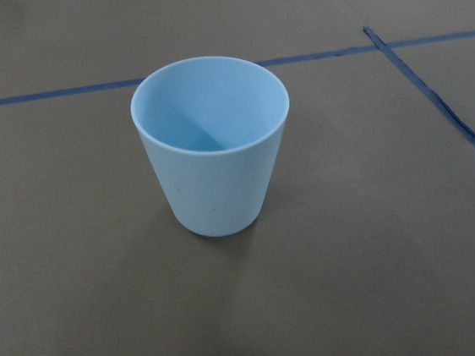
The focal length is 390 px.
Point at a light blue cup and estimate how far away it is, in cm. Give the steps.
Pixel: (209, 115)
Edge pixels: (190, 58), (256, 217)
Span in the image = √((256 - 190)² + (217 - 58)²) = 172 px
True span ≈ 10.1 cm
Depth = focal length · true span / span in the image = 390 · 10.1 / 172 = 22.9 cm
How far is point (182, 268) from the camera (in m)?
0.229
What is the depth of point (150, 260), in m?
0.233
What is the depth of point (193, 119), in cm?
23.8
